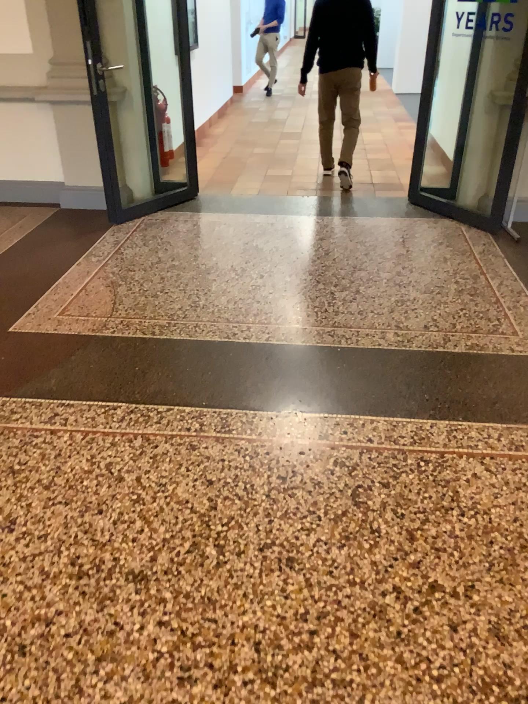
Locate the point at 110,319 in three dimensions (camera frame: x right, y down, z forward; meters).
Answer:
(-0.81, -0.13, 3.06)

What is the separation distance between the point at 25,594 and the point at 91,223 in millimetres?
3277

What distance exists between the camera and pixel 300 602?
1607 mm

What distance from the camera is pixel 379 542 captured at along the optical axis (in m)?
1.78

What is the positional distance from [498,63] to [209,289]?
8.58 feet

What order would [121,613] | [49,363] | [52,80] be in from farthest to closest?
[52,80]
[49,363]
[121,613]

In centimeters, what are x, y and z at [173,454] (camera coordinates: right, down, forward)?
(-33, 40, 213)

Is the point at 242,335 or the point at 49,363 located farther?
the point at 242,335

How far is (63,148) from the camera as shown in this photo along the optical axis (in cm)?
461

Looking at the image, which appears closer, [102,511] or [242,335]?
[102,511]

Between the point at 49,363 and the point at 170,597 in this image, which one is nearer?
the point at 170,597

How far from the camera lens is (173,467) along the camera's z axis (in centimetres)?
207

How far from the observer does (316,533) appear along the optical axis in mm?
1814

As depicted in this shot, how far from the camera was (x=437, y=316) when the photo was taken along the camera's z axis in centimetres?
308

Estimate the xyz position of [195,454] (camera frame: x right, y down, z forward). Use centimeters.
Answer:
(-25, 40, 214)

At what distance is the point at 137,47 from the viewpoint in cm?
437

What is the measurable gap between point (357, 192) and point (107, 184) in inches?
82.1

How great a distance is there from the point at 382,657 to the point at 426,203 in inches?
153

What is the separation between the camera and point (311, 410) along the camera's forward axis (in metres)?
2.36

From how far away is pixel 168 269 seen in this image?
3.62m

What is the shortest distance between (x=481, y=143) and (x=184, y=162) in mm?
2312

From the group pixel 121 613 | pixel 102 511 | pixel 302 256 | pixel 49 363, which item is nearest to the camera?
pixel 121 613

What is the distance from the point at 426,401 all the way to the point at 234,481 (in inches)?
35.8
